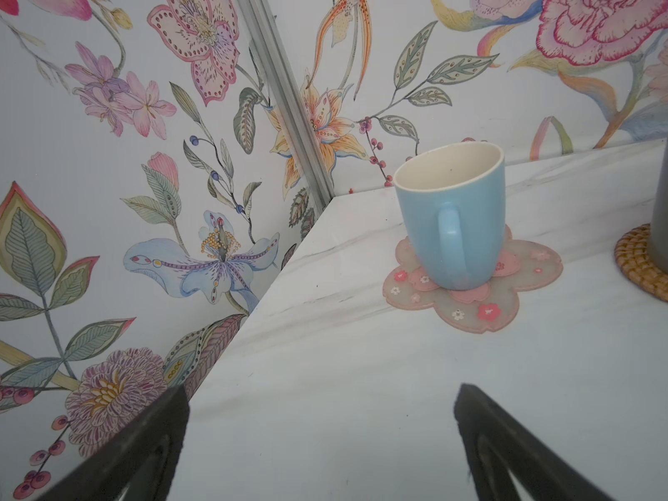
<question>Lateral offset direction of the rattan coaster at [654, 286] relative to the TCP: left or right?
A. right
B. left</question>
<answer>A</answer>
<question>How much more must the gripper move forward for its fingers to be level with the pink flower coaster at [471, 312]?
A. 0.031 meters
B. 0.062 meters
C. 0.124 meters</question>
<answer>C</answer>
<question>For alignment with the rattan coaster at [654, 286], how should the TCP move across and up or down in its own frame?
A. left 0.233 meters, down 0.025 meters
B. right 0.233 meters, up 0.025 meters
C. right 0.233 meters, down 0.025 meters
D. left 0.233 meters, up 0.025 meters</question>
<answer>C</answer>
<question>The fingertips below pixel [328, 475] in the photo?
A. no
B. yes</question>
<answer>A</answer>
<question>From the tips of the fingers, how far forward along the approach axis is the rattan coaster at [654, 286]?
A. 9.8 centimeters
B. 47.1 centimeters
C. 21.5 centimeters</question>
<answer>A</answer>
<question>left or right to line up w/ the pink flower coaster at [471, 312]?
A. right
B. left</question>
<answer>A</answer>
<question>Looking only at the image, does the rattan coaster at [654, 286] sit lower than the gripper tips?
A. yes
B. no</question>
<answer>B</answer>
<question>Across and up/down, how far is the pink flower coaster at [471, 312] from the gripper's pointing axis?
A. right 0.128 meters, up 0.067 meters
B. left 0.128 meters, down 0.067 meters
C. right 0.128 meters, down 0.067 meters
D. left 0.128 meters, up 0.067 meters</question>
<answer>C</answer>
